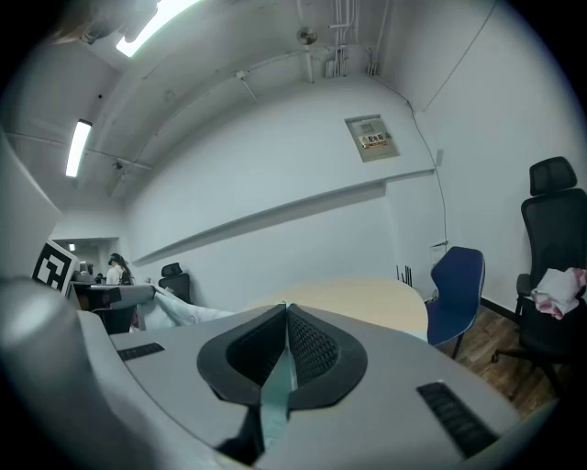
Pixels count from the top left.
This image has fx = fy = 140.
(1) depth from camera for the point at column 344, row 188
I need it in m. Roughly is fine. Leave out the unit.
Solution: 1.21
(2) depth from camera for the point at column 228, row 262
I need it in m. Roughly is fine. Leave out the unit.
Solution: 1.59
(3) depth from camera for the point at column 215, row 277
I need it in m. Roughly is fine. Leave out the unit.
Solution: 1.64
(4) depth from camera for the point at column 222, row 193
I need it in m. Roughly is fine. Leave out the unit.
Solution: 1.40
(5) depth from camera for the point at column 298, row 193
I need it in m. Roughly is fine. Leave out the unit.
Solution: 1.26
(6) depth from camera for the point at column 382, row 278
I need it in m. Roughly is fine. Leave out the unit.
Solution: 0.75
